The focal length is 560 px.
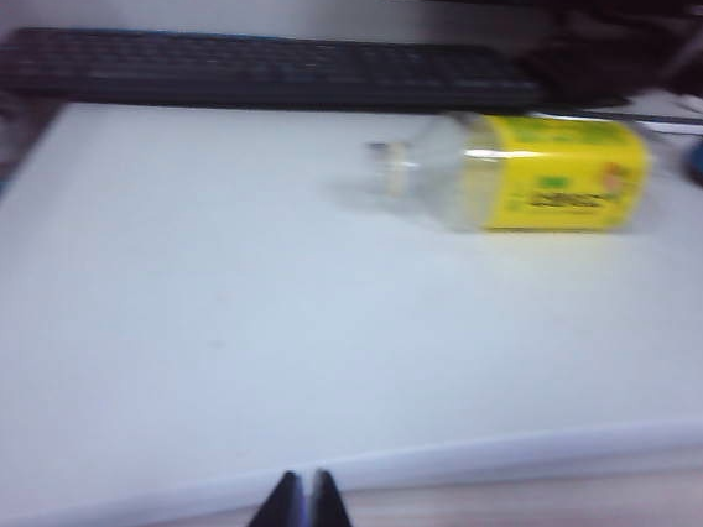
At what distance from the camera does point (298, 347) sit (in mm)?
241

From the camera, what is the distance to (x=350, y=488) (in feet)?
0.656

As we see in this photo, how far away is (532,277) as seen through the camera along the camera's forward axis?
0.295 m

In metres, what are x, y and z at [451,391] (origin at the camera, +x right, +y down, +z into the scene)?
(0.040, 0.052, 0.227)

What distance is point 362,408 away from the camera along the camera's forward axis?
21.7 cm

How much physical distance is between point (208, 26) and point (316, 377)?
0.416 meters

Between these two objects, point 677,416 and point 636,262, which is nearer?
point 677,416

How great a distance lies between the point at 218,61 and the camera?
45.1cm

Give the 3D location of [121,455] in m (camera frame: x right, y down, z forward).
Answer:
(-0.078, 0.065, 0.194)

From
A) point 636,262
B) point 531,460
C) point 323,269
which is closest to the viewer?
point 531,460

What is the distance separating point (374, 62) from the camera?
0.485 meters

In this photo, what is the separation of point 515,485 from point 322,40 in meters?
0.443

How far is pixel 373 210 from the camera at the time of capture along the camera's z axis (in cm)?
33.5

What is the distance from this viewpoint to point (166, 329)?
0.243 metres

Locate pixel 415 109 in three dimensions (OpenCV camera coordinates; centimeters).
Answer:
(5.3, -12.7, 46.2)

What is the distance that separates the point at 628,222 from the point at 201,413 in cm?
28.3

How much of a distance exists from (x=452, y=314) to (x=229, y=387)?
4.25 inches

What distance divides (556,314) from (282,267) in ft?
0.449

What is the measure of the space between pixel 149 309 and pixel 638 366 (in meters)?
0.218

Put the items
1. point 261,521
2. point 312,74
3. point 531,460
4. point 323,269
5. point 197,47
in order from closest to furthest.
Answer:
1. point 261,521
2. point 531,460
3. point 323,269
4. point 312,74
5. point 197,47

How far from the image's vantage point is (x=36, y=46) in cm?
45.2

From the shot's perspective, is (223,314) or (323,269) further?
(323,269)

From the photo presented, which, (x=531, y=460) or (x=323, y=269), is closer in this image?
(x=531, y=460)
